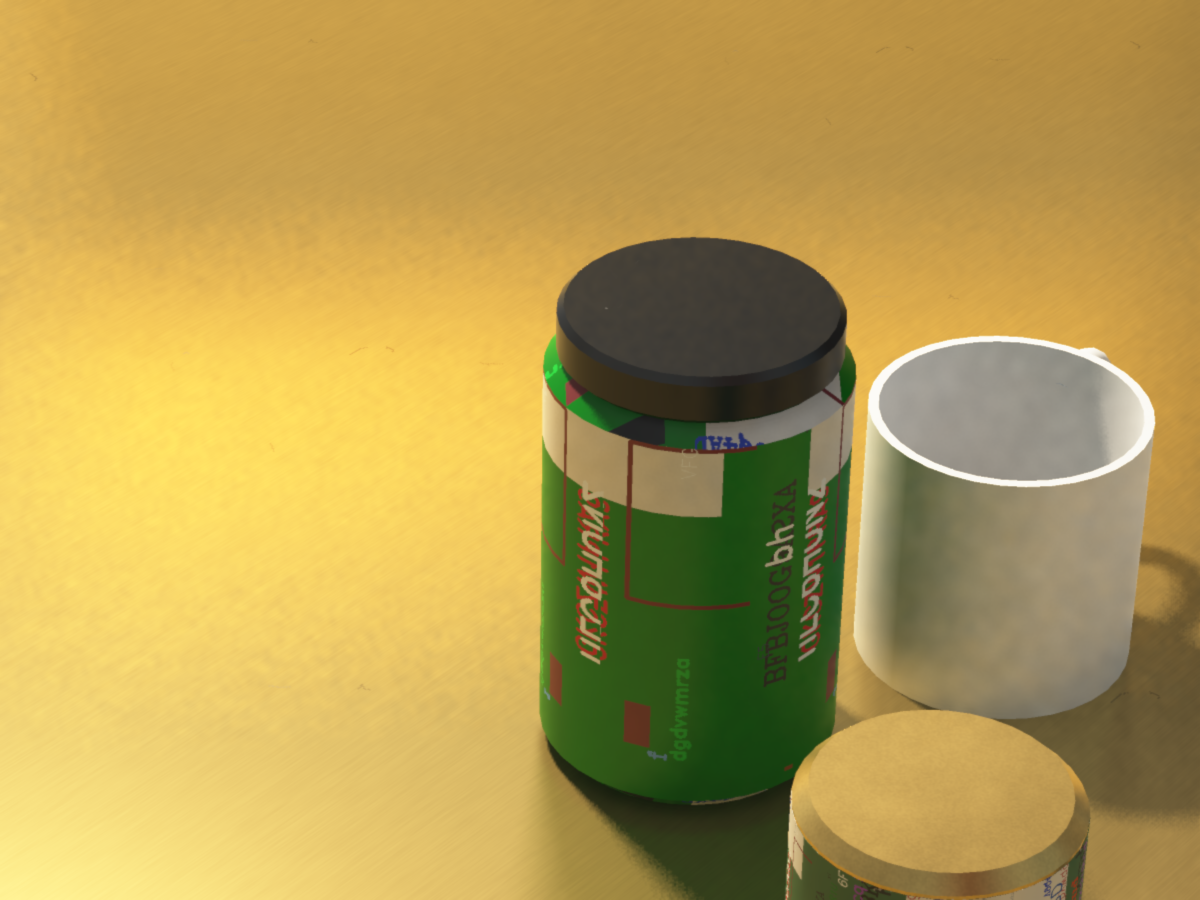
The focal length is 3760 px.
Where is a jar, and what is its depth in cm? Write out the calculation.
Location: (694, 518)
Endpoints: (690, 804), (702, 237)
Span in pixels = √((702 − 690)² + (804 − 237)²) = 567 px
True span ≈ 16.5 cm
Distance = focal length × true span / span in pixels = 3760 × 16.5 / 567 = 109.4 cm
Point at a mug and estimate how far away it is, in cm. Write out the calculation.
Location: (995, 551)
Endpoints: (861, 511), (1140, 542)
Span in pixels = √((1140 − 861)² + (542 − 511)²) = 281 px
True span ≈ 8.4 cm
Distance = focal length × true span / span in pixels = 3760 × 8.4 / 281 = 112.4 cm
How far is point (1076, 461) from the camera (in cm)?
117.6
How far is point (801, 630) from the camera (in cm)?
107.5
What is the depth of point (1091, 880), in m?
1.074
